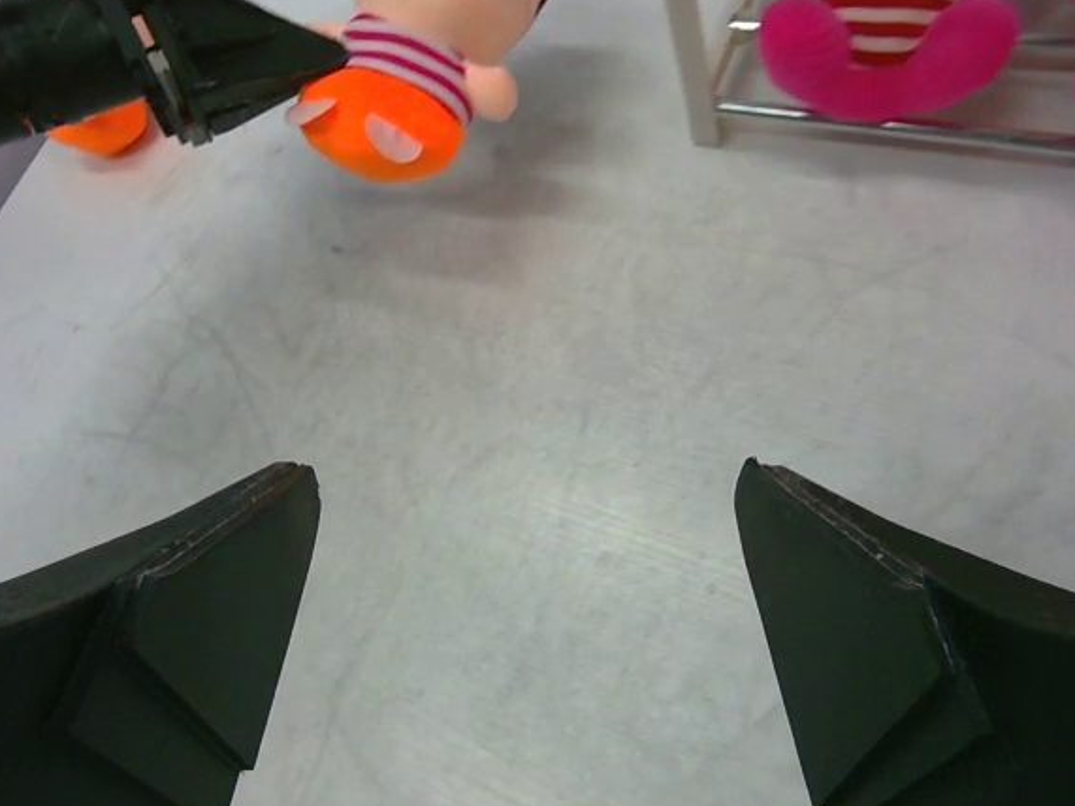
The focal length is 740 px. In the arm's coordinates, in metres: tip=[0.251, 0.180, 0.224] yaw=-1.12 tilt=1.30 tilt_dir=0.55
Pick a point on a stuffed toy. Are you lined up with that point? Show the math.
Stuffed toy: at (897, 31)
Where the gripper would land if lowered vertically: (692, 600)
Gap right in the picture ≈ 0.126 m
Gap up in the picture ≈ 0.237 m
Picture right, in the arm's axes = (cos(yaw), sin(yaw)) = (cos(-1.12), sin(-1.12)) = (0.436, -0.900)
Picture up, in the arm's axes = (-sin(yaw), cos(yaw)) = (0.900, 0.436)
Move = gap right × picture right + gap up × picture up = 0.126 × (0.436, -0.900) + 0.237 × (0.900, 0.436) = (0.268, -0.010) m
Target = tip + move = (0.251, 0.180) + (0.268, -0.010) = (0.519, 0.170) m
Length of the move = √(0.268² + (-0.010)²) = 0.268 m
Lined up (within 0.02 m)? 0.268 ≥ 0.02, so no
